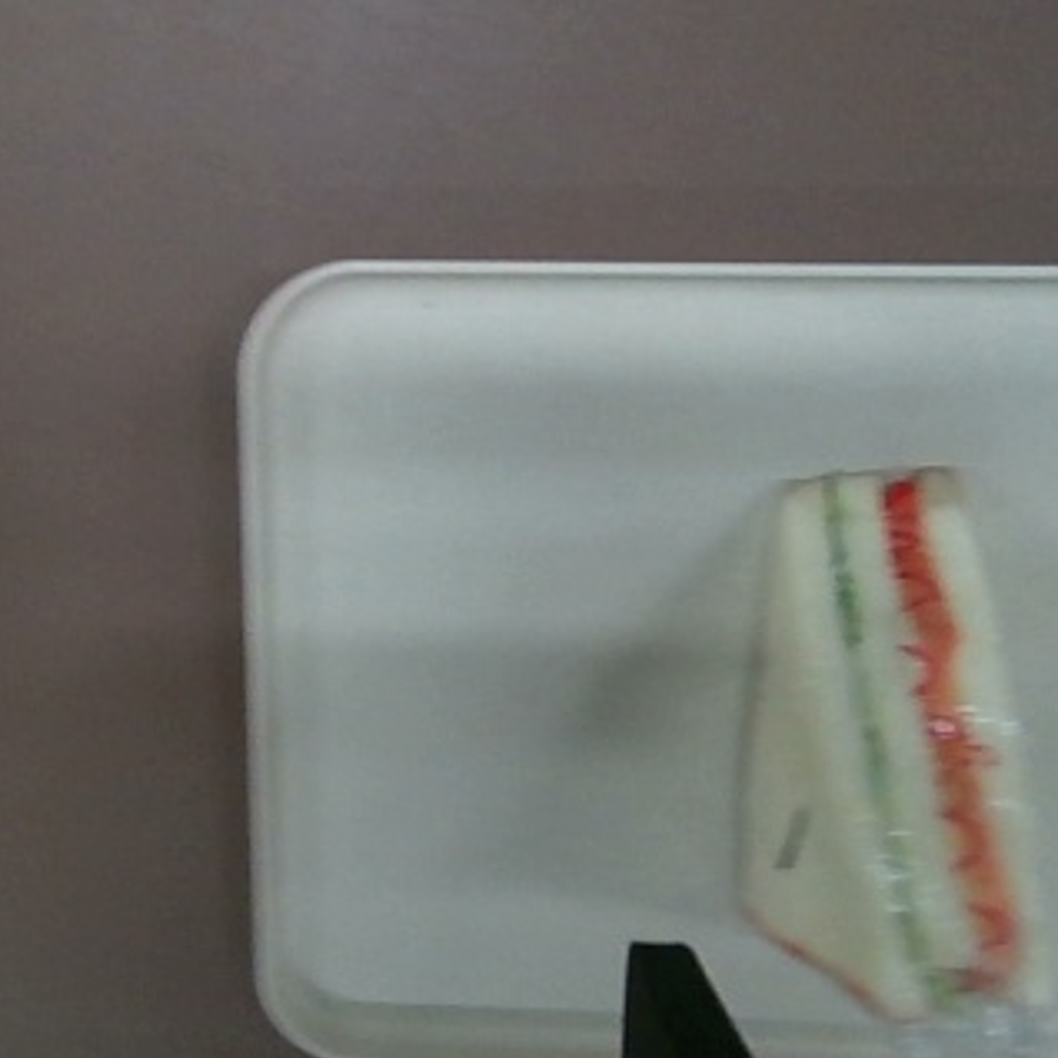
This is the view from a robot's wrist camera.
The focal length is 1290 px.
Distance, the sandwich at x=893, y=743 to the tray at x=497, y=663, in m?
0.118
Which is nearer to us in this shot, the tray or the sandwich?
sandwich
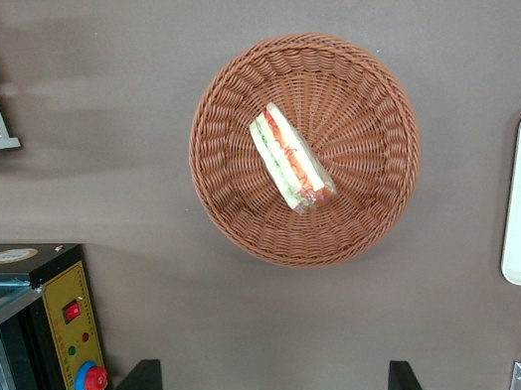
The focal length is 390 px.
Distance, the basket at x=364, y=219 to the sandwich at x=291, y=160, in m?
0.150
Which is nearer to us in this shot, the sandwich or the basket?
sandwich
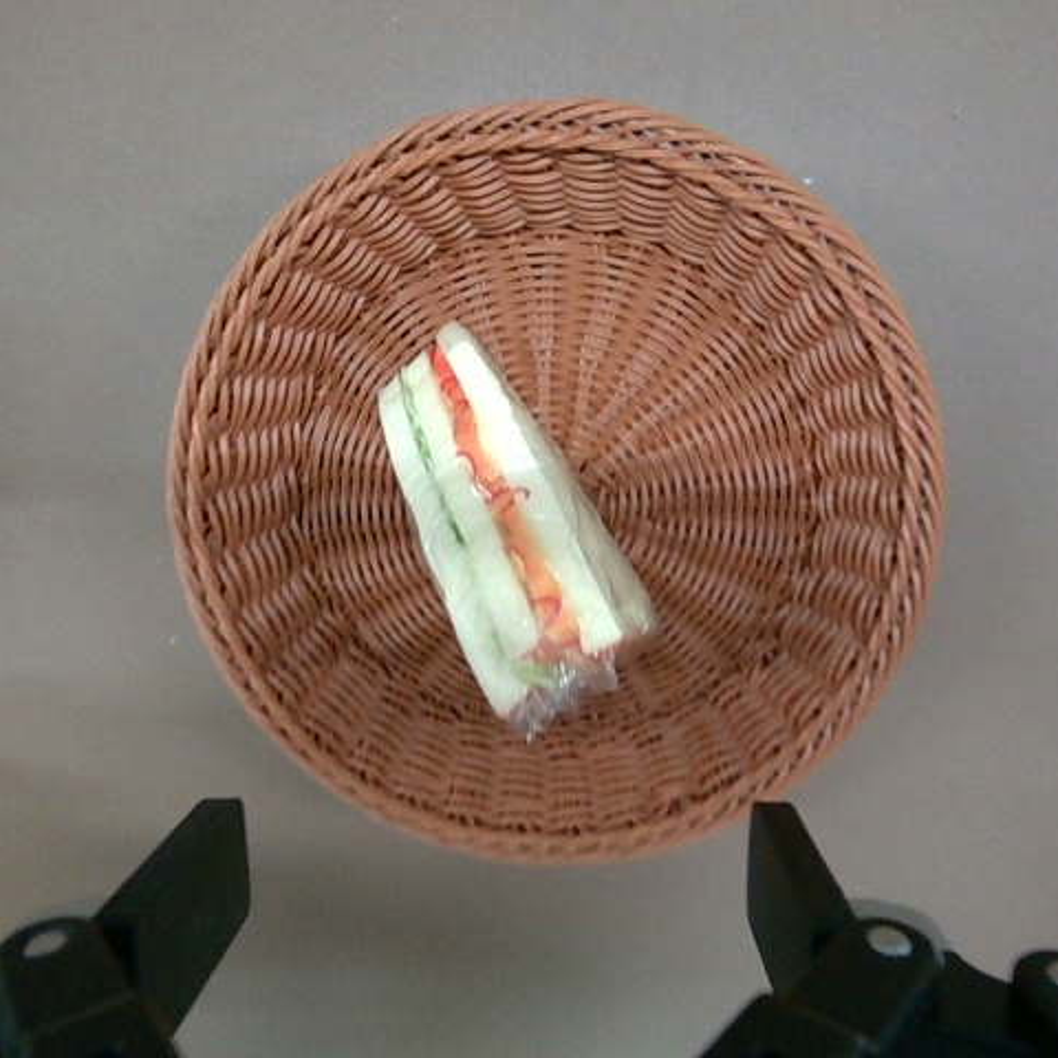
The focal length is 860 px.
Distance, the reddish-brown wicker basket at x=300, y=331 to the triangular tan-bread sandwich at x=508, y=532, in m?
0.126
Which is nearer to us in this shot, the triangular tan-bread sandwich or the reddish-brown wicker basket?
triangular tan-bread sandwich
